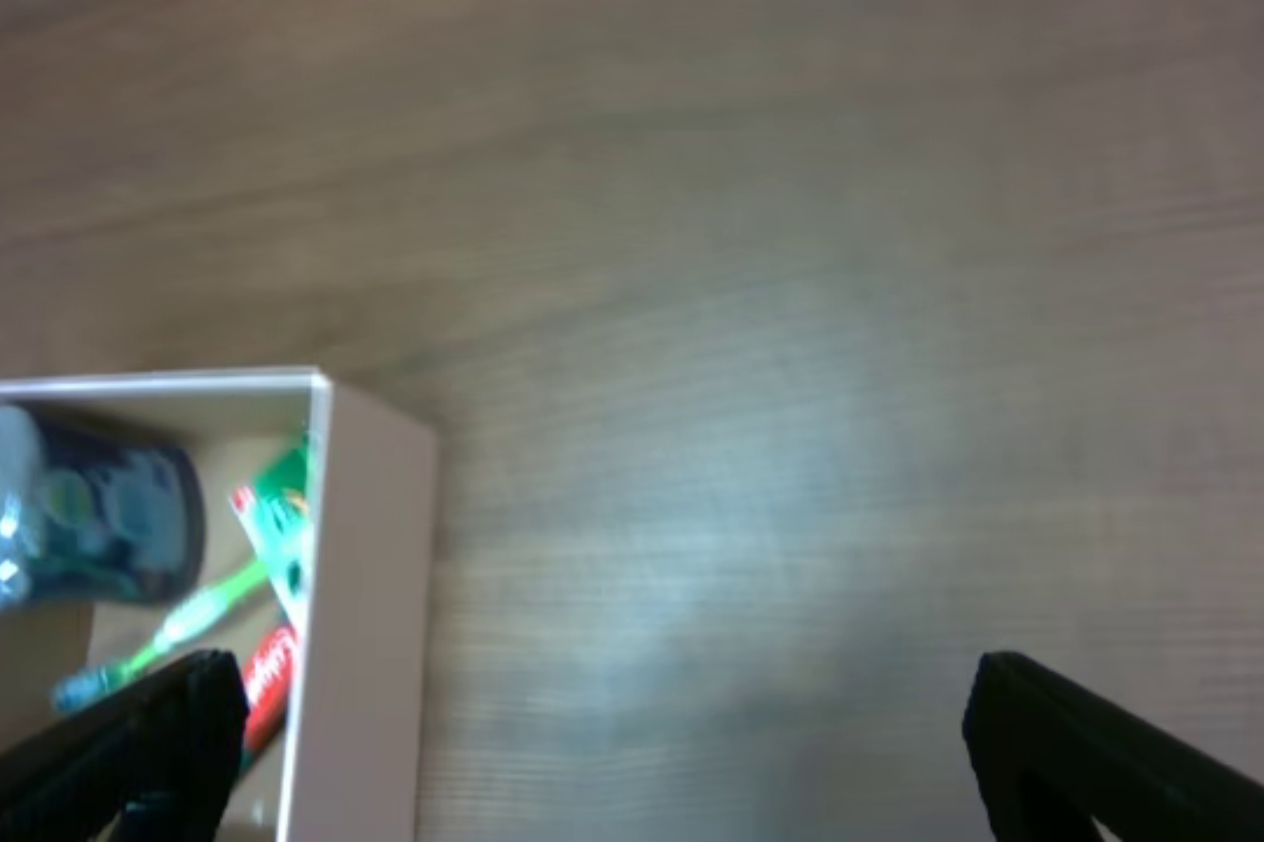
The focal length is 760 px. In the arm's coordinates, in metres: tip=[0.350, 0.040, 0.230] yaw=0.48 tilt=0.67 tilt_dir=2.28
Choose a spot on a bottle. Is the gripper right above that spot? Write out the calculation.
Bottle: at (43, 513)
Where the gripper would land: (697, 618)
Gap right in the image ≈ -0.247 m
Gap up in the image ≈ 0.039 m
Image right, in the arm's axes = (cos(yaw), sin(yaw)) = (cos(0.48), sin(0.48)) = (0.887, 0.462)
Image up, in the arm's axes = (-sin(yaw), cos(yaw)) = (-0.462, 0.887)
Move = gap right × image right + gap up × image up = -0.247 × (0.887, 0.462) + 0.039 × (-0.462, 0.887) = (-0.237, -0.080) m
New position = tip + move = (0.350, 0.040) + (-0.237, -0.080) = (0.113, -0.040) m
Length of the move = √((-0.237)² + (-0.080)²) = 0.250 m
Lined up (within 0.02 m)? 0.250 ≥ 0.02, so no
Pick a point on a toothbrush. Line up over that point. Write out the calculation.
Toothbrush: at (218, 597)
Where the gripper would land: (697, 618)
Gap right in the image ≈ -0.217 m
Gap up in the image ≈ 0.007 m
Image right, in the arm's axes = (cos(yaw), sin(yaw)) = (cos(0.48), sin(0.48)) = (0.887, 0.462)
Image up, in the arm's axes = (-sin(yaw), cos(yaw)) = (-0.462, 0.887)
Move = gap right × image right + gap up × image up = -0.217 × (0.887, 0.462) + 0.007 × (-0.462, 0.887) = (-0.196, -0.094) m
New position = tip + move = (0.350, 0.040) + (-0.196, -0.094) = (0.154, -0.054) m
Length of the move = √((-0.196)² + (-0.094)²) = 0.217 m
Lined up already (within 0.02 m)? 0.217 ≥ 0.02, so no
